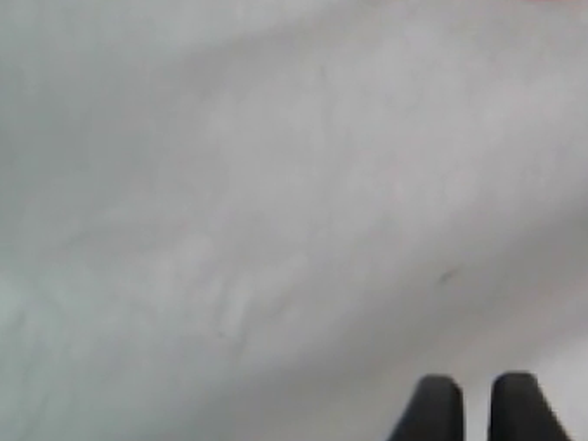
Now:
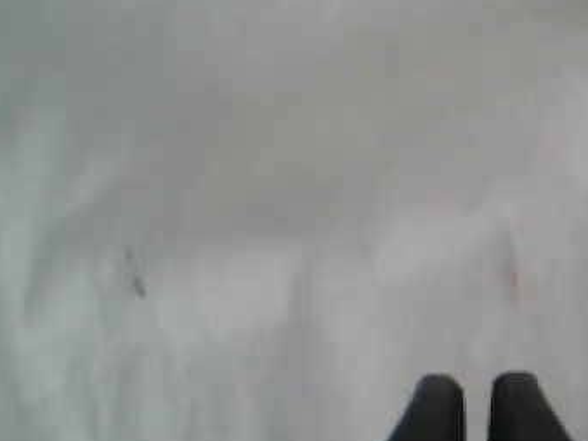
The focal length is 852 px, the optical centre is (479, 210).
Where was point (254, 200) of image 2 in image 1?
out of view
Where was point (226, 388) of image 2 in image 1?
out of view
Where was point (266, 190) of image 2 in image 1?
out of view
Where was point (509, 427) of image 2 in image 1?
on the gripper
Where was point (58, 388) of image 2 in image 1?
out of view
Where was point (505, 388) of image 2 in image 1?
on the gripper
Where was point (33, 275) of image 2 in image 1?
out of view
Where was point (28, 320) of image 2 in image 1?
out of view
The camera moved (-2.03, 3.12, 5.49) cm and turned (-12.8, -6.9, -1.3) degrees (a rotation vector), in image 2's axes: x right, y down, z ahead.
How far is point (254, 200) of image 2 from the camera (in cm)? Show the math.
Same point in image 1: out of view, so can't triangulate
Estimated depth ~ 18.1 cm
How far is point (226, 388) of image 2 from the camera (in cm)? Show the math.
Same point in image 1: out of view, so can't triangulate
Estimated depth ~ 19.6 cm
